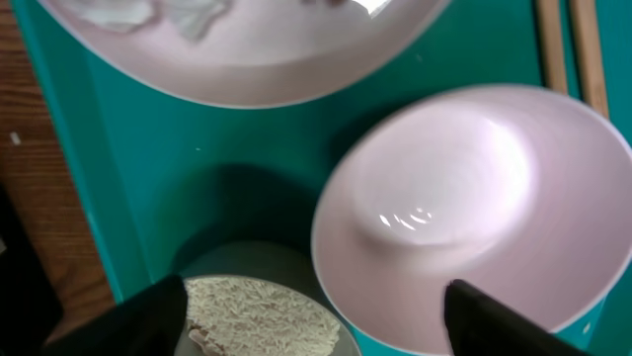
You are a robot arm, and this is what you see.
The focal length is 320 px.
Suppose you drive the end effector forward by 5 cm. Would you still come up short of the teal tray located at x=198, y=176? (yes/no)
Yes.
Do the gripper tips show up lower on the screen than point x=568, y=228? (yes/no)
Yes.
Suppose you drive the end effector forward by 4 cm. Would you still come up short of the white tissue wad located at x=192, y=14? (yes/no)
Yes.
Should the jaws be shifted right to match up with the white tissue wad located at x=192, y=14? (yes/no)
No.
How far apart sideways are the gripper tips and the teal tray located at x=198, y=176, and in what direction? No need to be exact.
My estimate is 6 cm left.
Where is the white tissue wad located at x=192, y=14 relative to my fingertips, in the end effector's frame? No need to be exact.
Shift 5 cm left, 8 cm up and 9 cm forward.
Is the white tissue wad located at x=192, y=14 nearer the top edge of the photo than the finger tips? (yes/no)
Yes.
